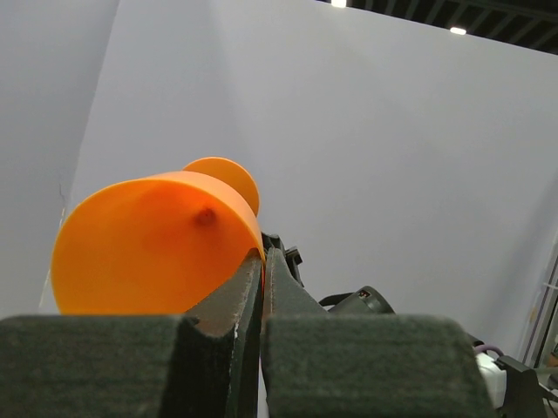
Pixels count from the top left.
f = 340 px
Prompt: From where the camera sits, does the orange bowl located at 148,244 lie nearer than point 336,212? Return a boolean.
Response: true

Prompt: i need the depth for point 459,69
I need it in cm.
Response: 65.6 centimetres

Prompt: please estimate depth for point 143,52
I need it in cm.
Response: 75.5 centimetres

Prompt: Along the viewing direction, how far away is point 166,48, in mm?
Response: 747 millimetres

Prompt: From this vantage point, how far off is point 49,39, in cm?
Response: 63.5 centimetres

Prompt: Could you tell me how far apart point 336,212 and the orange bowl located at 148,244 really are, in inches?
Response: 22.2 inches

